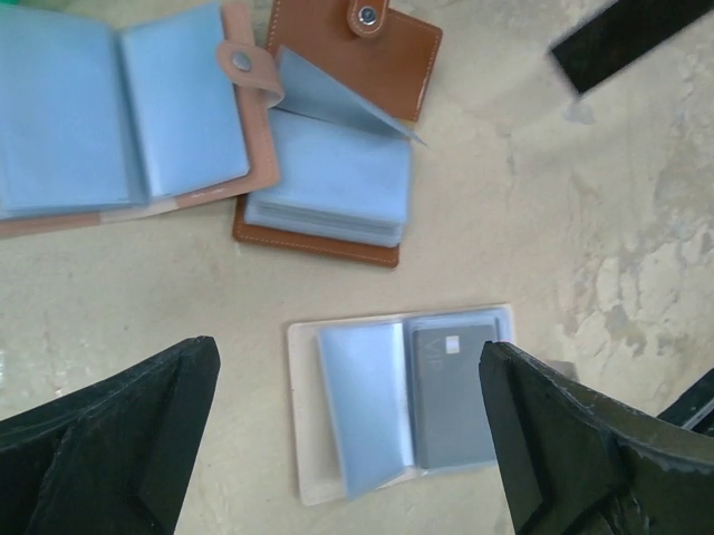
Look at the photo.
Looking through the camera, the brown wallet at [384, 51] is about 290 millimeters away.
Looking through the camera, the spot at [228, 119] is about 247 millimeters away.
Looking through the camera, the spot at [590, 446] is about 75 millimeters away.
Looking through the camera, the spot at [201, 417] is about 136 millimeters away.
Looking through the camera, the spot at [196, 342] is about 136 millimeters away.
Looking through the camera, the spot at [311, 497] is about 284 millimeters away.
